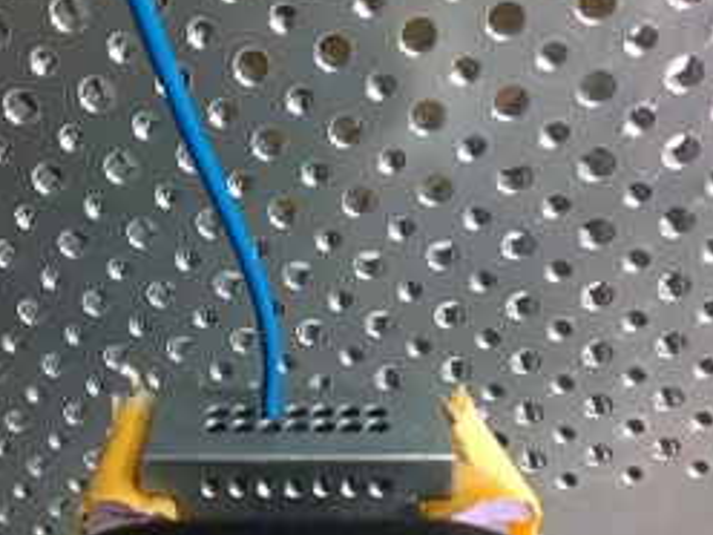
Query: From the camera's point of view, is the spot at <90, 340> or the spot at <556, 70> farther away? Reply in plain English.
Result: The spot at <90, 340> is further away.
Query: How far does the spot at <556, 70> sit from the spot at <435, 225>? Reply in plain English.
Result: My estimate is 49 mm.
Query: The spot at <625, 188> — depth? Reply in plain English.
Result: Approximately 231 mm.
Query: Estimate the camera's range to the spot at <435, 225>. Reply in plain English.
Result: That's 236 mm.
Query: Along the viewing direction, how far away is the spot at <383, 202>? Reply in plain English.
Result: It's about 232 mm away.
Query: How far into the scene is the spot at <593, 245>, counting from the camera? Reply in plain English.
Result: I'd say 241 mm.
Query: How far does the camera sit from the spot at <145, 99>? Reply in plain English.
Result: Estimated at 216 mm.
